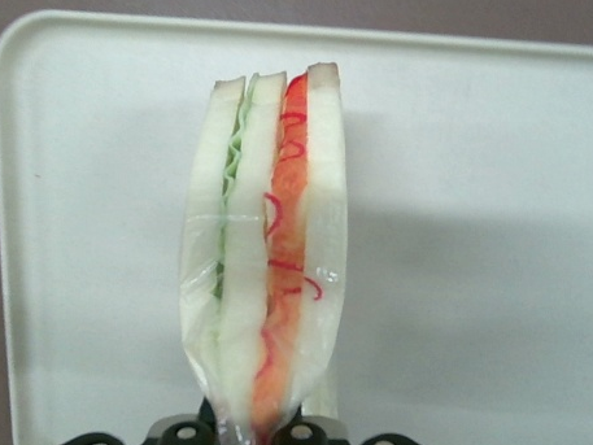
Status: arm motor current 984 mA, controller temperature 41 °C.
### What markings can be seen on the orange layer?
It has thin, curly red squiggles on it.

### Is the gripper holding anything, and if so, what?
Yes, it is holding a sandwich in clear plastic wrap by its lower end.

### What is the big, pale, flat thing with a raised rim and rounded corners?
A tray.

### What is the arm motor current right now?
The arm motor current is 984 mA.

### how far away is the sandwich @ (267, 252) from the camera in this shot
I need it in cm.
13.7

